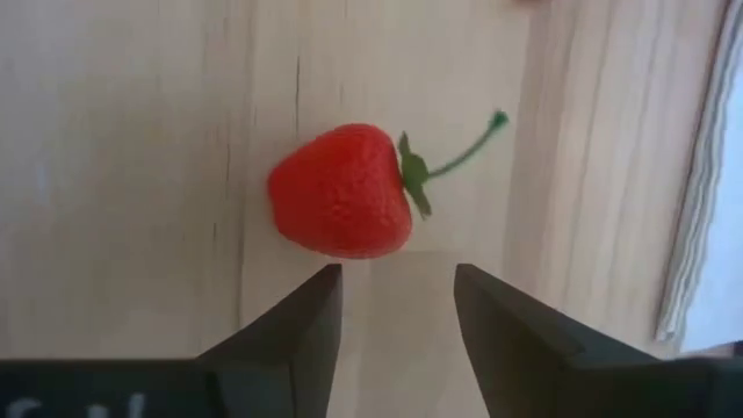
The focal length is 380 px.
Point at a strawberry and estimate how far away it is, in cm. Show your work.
Position in the image: (343, 191)
Edges: (385, 134), (395, 249)
Size in the image = sqrt((395 - 385)^2 + (249 - 134)^2) = 115 px
Actual size: about 3.2 cm
Depth = focal length * actual size / size in the image = 380 * 3.2 / 115 = 10.6 cm
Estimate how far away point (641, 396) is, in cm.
4.4
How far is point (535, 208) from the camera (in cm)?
17.5
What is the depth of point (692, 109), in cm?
22.3
